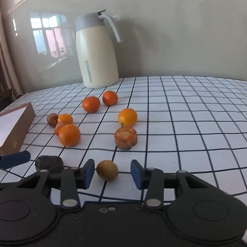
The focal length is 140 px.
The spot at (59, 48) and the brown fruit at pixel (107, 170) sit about sixty-one centimetres from each other.
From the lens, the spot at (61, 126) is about twenty-five centimetres away.
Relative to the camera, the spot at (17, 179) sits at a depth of seventeen centimetres.
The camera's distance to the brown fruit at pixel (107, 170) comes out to sixteen centimetres.
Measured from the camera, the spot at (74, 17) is forty-five centimetres away.
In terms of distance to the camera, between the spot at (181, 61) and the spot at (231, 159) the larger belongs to the spot at (181, 61).
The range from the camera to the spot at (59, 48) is fifty-four centimetres.
